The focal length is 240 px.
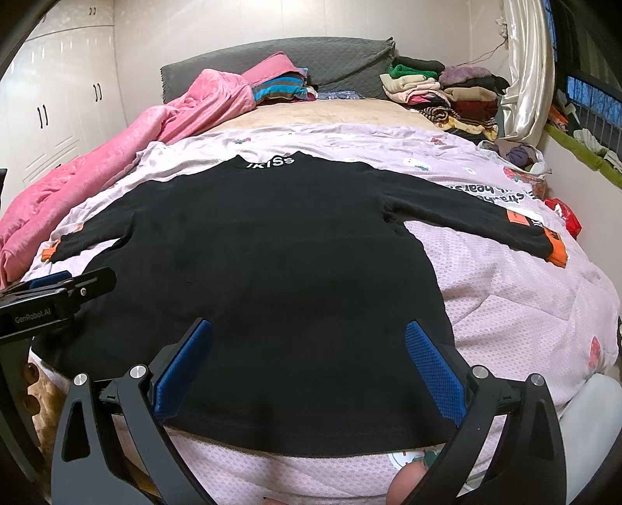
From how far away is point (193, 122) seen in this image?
90.2 centimetres

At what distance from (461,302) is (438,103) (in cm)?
170.8

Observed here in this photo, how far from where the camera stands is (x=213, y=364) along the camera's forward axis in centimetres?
15.8

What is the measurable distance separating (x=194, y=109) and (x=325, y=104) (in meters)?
0.807

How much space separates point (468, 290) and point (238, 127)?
3.371 feet

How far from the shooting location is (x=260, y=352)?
0.544 feet

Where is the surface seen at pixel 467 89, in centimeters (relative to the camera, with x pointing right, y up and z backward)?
(116.6, 122.2, -114.1)

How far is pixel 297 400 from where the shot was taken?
140 millimetres

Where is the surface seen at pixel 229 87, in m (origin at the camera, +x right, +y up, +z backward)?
(-0.525, 1.113, -1.225)

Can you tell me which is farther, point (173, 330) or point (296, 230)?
point (296, 230)

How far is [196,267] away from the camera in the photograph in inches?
9.20

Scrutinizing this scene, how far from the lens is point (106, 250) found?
25.2 centimetres

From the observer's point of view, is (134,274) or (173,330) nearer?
(173,330)

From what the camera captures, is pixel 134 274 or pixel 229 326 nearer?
pixel 229 326

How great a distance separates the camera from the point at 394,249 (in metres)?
0.228

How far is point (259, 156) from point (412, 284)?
0.435 meters

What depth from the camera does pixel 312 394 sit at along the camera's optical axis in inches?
5.61
